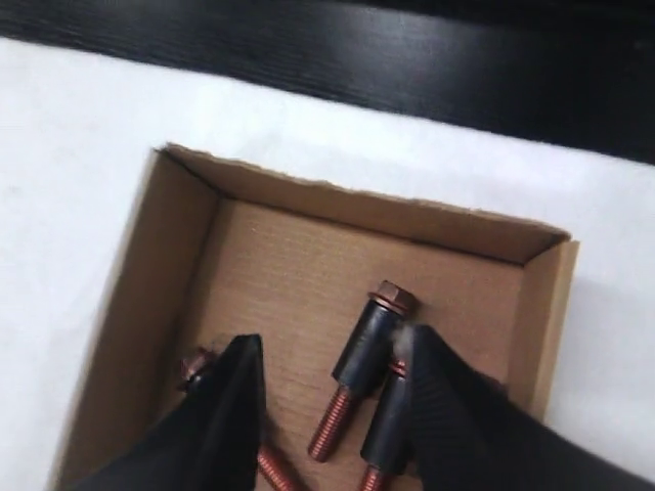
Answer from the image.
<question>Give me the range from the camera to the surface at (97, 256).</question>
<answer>279 mm</answer>
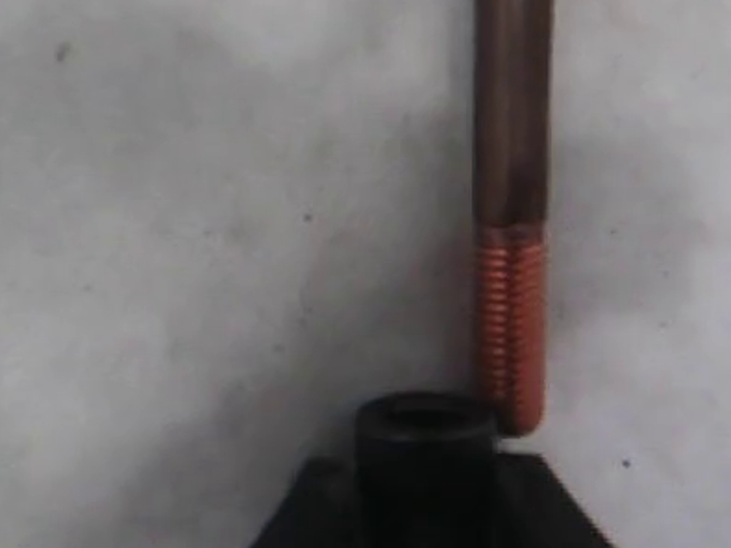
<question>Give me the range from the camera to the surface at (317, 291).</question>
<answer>115 mm</answer>
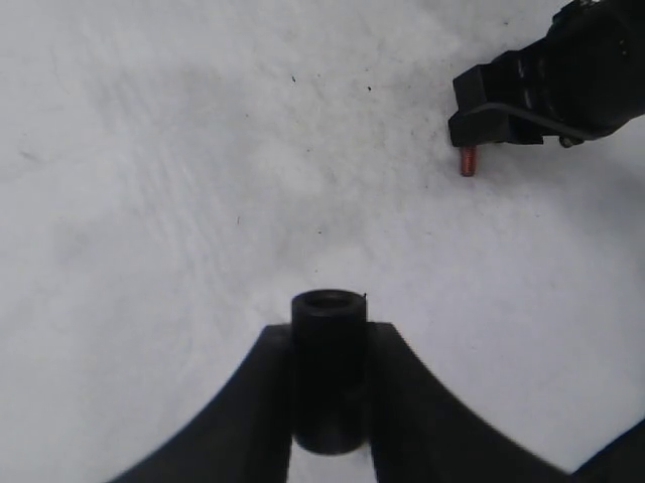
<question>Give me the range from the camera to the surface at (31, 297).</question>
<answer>269 mm</answer>
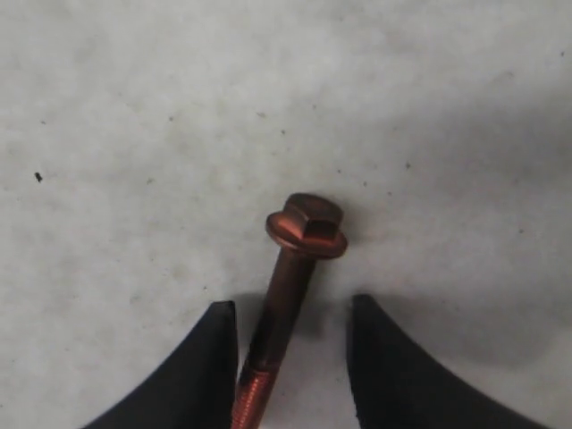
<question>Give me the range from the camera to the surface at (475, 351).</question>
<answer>111 mm</answer>
